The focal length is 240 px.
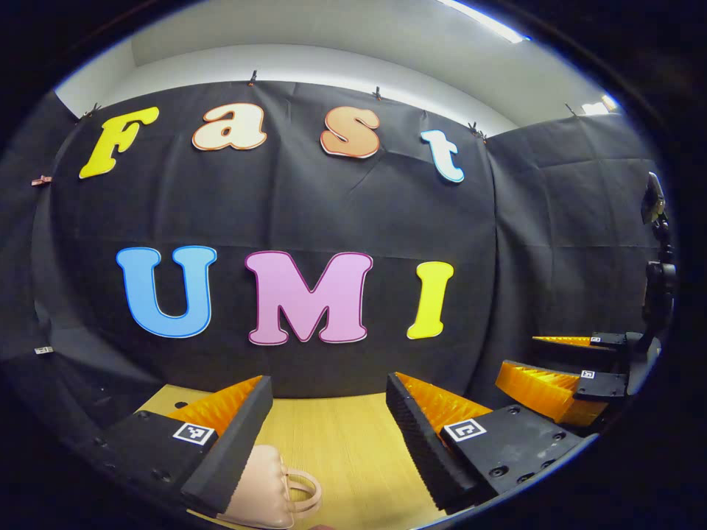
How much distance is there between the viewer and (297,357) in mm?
653

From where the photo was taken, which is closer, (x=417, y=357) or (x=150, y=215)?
(x=150, y=215)

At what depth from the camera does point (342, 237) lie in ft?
2.158

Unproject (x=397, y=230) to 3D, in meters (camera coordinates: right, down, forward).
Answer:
(0.131, -0.117, 0.685)

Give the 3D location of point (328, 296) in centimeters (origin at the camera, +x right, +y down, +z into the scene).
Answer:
(-7.0, 9.9, 64.6)

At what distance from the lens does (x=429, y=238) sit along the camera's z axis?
27.66 inches

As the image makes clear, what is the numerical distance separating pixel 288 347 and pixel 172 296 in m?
0.390

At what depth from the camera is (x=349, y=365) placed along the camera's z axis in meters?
0.677

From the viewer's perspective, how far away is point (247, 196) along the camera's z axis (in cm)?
57.1

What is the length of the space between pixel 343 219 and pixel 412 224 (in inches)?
8.20

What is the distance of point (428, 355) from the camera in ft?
2.377

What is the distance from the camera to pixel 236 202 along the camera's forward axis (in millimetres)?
565

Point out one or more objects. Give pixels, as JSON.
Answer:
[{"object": "suitcase", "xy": [269, 482]}, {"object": "worktop", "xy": [334, 448]}]

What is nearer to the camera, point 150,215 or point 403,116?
point 150,215

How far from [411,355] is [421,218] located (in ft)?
1.632

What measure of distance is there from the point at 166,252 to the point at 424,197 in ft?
2.627

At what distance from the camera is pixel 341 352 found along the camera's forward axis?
67.0 cm
